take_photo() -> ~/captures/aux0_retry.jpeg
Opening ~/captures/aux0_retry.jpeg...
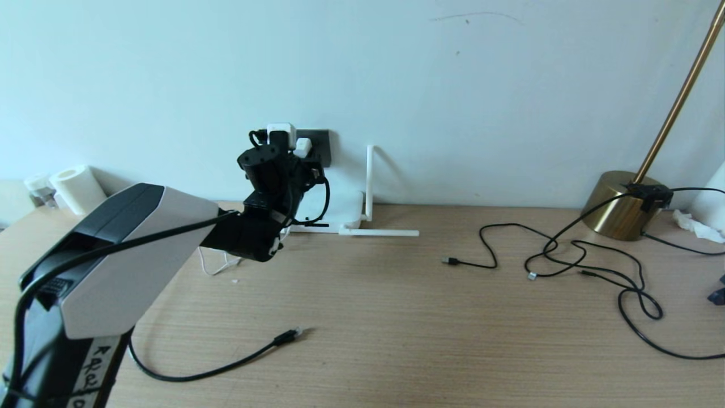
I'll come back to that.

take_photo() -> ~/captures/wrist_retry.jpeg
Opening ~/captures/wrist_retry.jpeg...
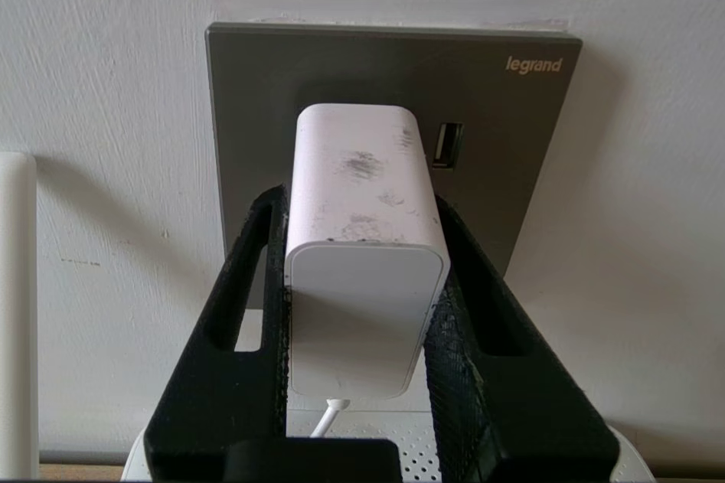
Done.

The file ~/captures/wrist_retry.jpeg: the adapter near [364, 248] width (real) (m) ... 0.030
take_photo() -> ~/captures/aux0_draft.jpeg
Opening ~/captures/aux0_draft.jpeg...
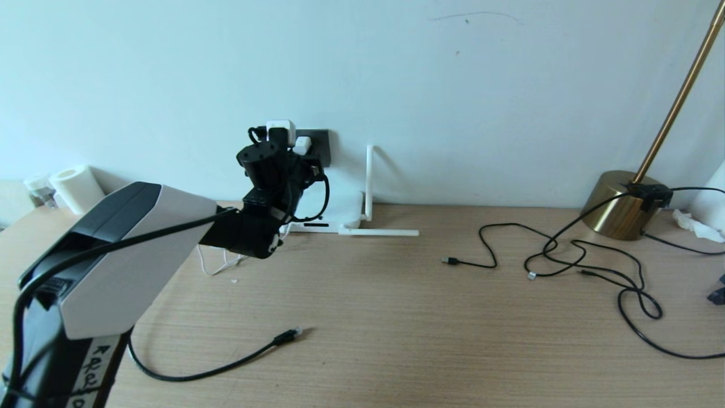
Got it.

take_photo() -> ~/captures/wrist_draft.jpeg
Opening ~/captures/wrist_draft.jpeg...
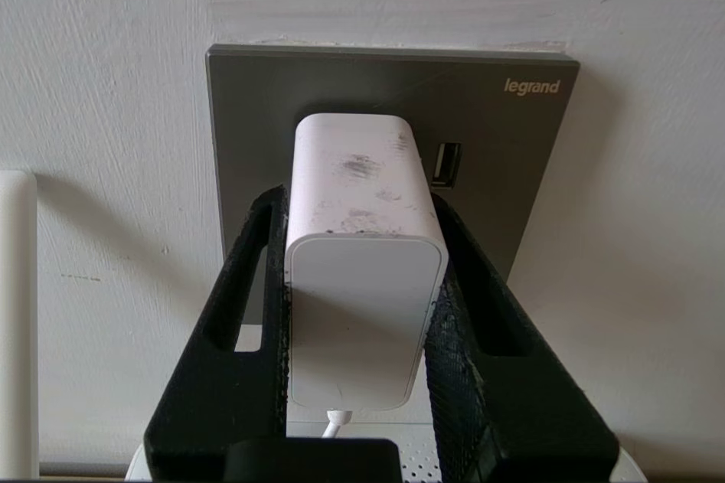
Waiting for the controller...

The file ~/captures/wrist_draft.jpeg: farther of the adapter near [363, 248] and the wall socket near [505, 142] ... wall socket
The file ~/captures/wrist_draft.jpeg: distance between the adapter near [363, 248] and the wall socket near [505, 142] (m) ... 0.059
